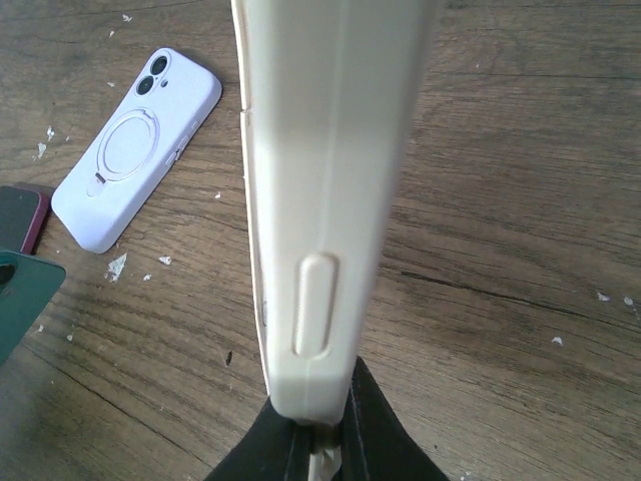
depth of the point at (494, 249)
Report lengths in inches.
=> 7.0 in.
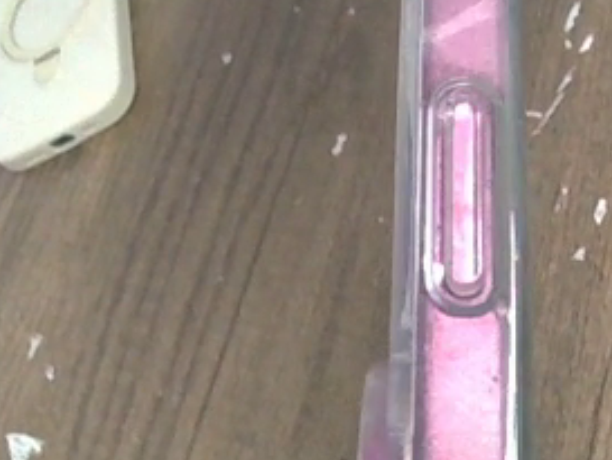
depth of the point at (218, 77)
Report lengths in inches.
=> 15.0 in.
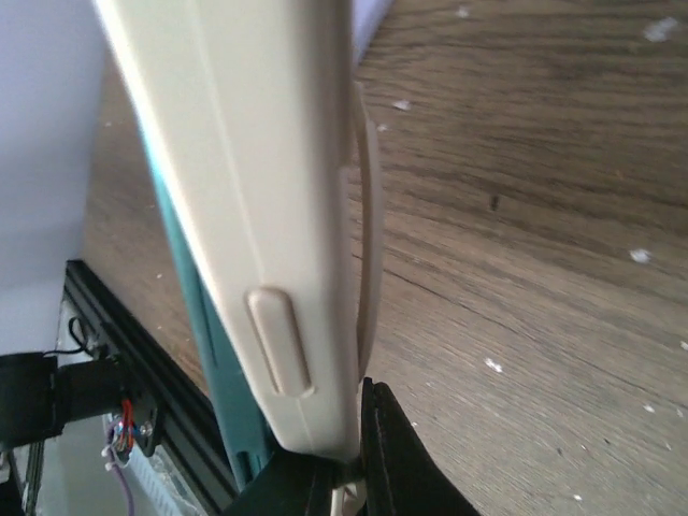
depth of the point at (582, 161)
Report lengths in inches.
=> 6.9 in.
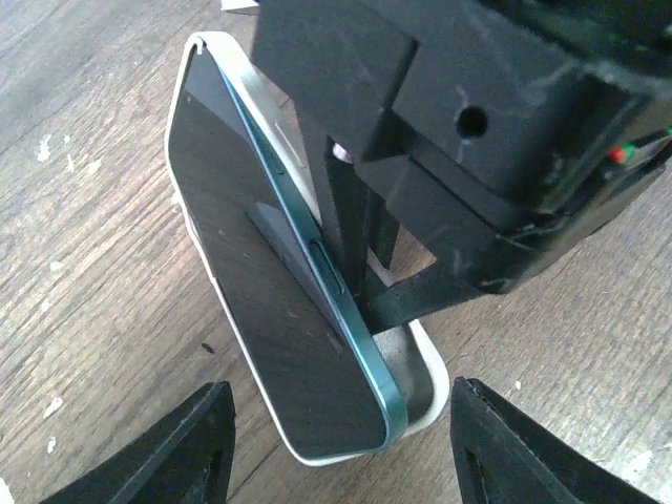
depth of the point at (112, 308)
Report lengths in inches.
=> 8.1 in.
